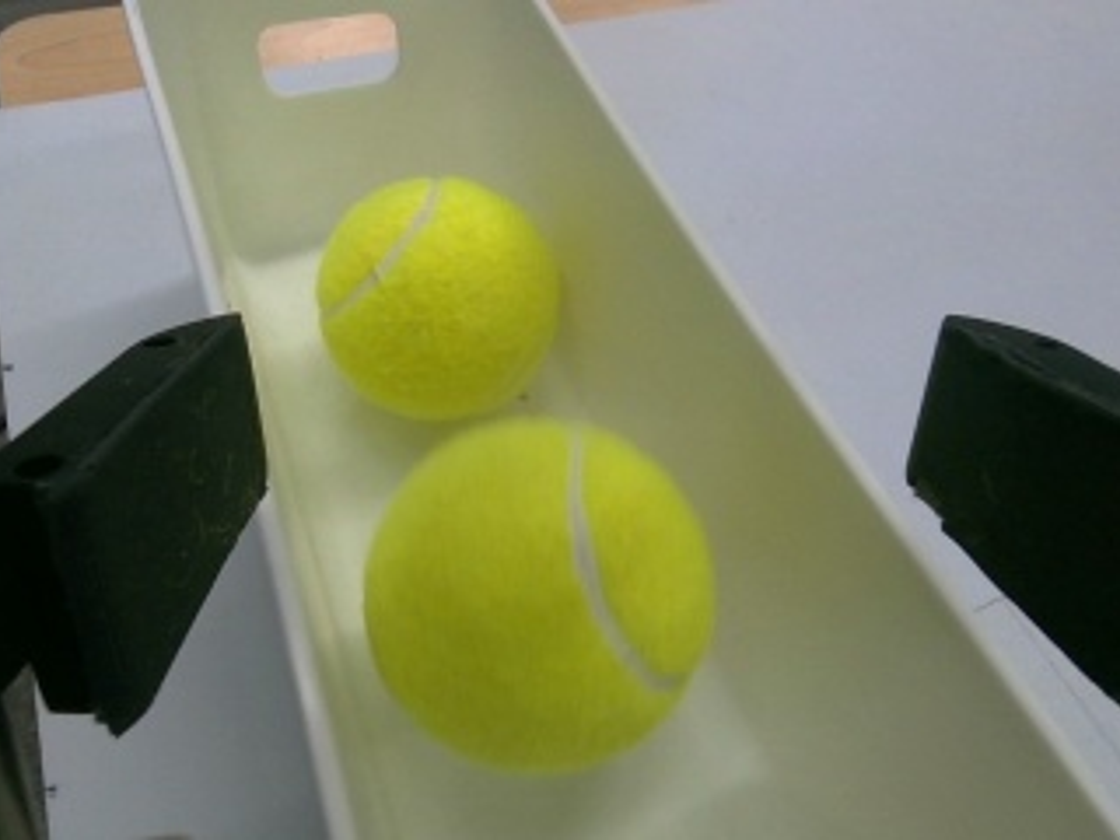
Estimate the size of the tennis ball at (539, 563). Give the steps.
Real span ≈ 6.7 cm
Edge pixels: (539, 421), (539, 768)
Span in pixels = 768 − 421 = 347 px
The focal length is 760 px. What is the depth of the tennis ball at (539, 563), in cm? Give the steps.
Distance = focal length × real span / span in pixels = 760 × 6.7 / 347 = 14.7 cm
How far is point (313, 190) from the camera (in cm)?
25.1
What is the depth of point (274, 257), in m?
0.257
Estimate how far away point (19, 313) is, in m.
0.244
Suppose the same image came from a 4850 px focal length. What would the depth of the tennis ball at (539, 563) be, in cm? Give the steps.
Distance = focal length × real span / span in pixels = 4850 × 6.7 / 347 = 93.6 cm
